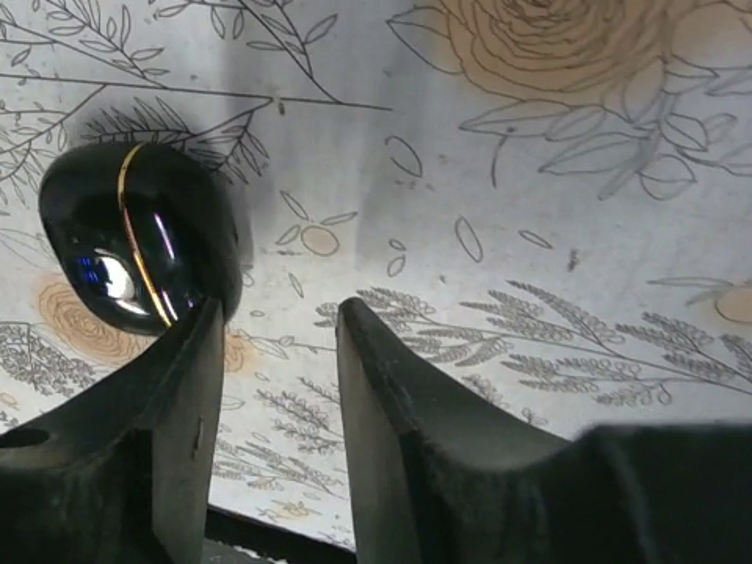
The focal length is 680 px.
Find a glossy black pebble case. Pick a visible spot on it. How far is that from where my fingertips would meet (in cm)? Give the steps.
Where the fingertips would meet: pixel (278, 312), depth ~ 14.9 cm
Glossy black pebble case: pixel (135, 204), depth ~ 14.4 cm
Ahead = object depth - fingertip depth = 14.4 - 14.9 = -0.5 cm
Right of the fingertips ~ -3.0 cm
Down from the fingertips ~ -2.3 cm
Straight-line distance = sqrt(ahead**2 + right**2 + down**2) = sqrt((-0.5)**2 + (-3.0)**2 + (-2.3)**2) = 3.8 cm
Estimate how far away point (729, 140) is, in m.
0.11
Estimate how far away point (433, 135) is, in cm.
13.3
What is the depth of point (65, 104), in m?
0.16
